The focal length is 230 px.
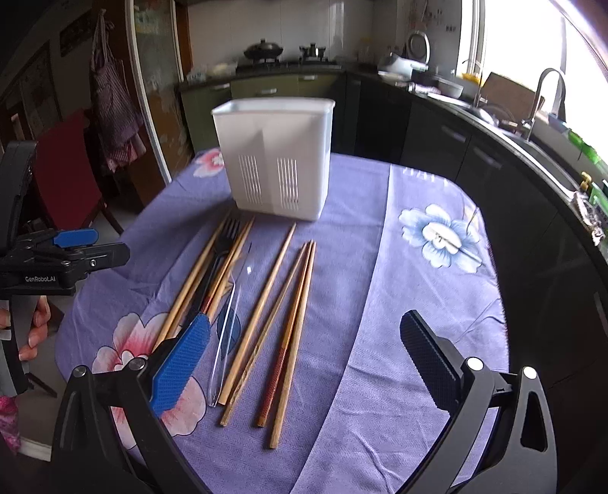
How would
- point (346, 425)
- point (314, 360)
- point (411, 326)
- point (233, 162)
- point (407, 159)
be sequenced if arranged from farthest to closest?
1. point (407, 159)
2. point (233, 162)
3. point (314, 360)
4. point (346, 425)
5. point (411, 326)

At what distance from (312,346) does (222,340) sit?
0.300 ft

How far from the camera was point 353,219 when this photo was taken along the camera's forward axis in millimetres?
331

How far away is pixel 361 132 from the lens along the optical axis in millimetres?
1480

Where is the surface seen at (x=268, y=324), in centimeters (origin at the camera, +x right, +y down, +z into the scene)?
(-3.4, 7.5, 22.8)

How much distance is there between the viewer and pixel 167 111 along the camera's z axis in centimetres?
116.3

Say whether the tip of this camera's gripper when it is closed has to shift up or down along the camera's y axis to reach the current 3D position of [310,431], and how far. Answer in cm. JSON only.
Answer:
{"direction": "down", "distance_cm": 12.0}

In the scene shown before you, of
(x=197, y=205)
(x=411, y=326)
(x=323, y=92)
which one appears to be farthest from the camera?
(x=323, y=92)

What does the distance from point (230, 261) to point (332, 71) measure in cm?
176.4

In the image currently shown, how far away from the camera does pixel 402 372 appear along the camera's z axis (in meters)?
0.190

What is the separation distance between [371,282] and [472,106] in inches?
51.77

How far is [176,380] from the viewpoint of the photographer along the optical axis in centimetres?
7.4

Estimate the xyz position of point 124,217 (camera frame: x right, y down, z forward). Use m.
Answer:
(-1.459, -0.274, 1.510)

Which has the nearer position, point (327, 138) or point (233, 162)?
point (327, 138)

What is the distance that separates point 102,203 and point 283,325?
1492mm

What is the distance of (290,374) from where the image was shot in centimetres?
19.2

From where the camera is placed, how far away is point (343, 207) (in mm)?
349

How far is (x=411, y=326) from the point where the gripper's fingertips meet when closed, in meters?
0.059

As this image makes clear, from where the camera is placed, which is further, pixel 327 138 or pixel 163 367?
pixel 327 138

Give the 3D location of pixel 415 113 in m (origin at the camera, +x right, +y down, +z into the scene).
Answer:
(0.517, -0.628, 0.845)

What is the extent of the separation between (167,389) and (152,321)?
207 millimetres

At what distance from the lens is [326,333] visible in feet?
0.732

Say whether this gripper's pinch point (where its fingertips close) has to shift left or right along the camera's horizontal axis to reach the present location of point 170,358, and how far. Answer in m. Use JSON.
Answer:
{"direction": "left", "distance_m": 0.052}

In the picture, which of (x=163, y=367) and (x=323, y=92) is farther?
(x=323, y=92)

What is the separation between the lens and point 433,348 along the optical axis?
0.252 ft

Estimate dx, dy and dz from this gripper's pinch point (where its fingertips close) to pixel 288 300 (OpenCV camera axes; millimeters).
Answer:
(-16, 17, 119)

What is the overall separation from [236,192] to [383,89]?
120.3 cm
